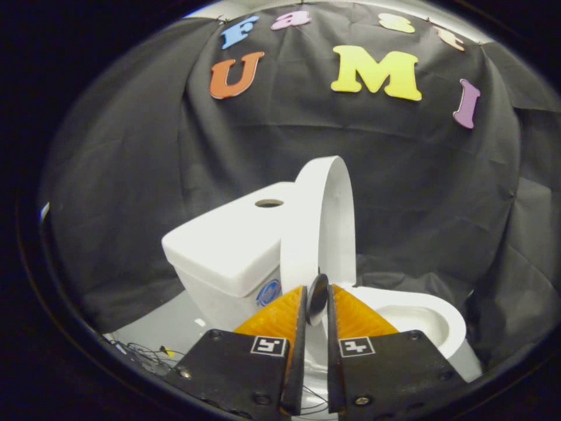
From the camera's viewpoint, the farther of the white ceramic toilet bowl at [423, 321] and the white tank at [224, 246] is the white ceramic toilet bowl.
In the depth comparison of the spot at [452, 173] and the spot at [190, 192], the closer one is the spot at [452, 173].
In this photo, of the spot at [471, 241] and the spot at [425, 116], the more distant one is the spot at [471, 241].
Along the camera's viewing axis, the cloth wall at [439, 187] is 669 millimetres out.
